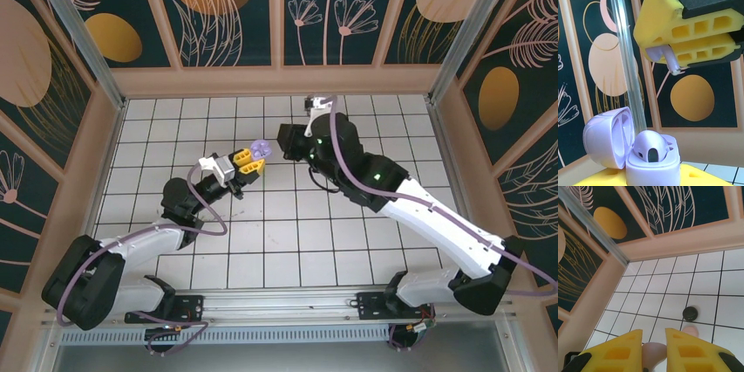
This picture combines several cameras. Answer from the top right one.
distance camera the spot at <611, 151>
Use meters. A rough figure will do.

0.08

Give me the difference in range between the metal post at pixel <627, 53> and the lavender charging case at pixel <651, 177>, the first being farther. Use meters. A rough figure will do.

0.80

Give me the depth of the spot at <598, 61>. Use meters. A rough figure will do.

0.77

What depth does the camera see the spot at <670, 120> at (meters)? A rough figure will do.

0.85

What depth does the camera see the spot at <668, 107> at (meters)? A rough figure will do.

0.85

Okay, the spot at <685, 32> versus the spot at <617, 72>: which one's closer to the camera?

spot at <685, 32>

Is the spot at <606, 20> nearer than 0.44 m to the camera or not?

No.

What's the spatial distance between the lavender charging case at pixel <651, 177> and the spot at <685, 32> (meters)? A rough figure will do.

0.08

